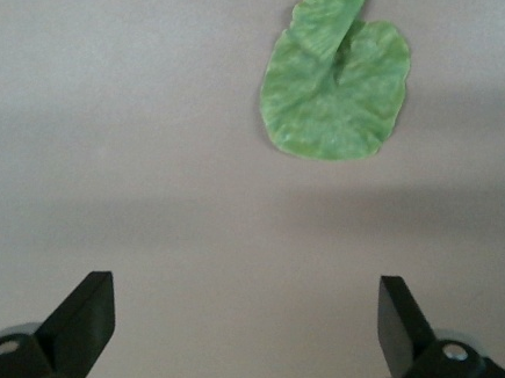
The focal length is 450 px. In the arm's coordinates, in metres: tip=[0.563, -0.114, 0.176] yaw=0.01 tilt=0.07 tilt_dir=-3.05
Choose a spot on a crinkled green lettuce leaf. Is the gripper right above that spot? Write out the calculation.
Crinkled green lettuce leaf: at (337, 71)
Where the gripper would land: (278, 186)
Gap right in the image ≈ 0.044 m
Gap up in the image ≈ 0.087 m
Image right, in the arm's axes = (cos(yaw), sin(yaw)) = (cos(0.01), sin(0.01)) = (1.000, 0.010)
Image up, in the arm's axes = (-sin(yaw), cos(yaw)) = (-0.010, 1.000)
Move = gap right × image right + gap up × image up = 0.044 × (1.000, 0.010) + 0.087 × (-0.010, 1.000) = (0.043, 0.087) m
New position = tip + move = (0.563, -0.114) + (0.043, 0.087) = (0.606, -0.027) m
Length of the move = √(0.043² + 0.087²) = 0.097 m
Lined up (within 0.02 m)? 0.097 ≥ 0.02, so no
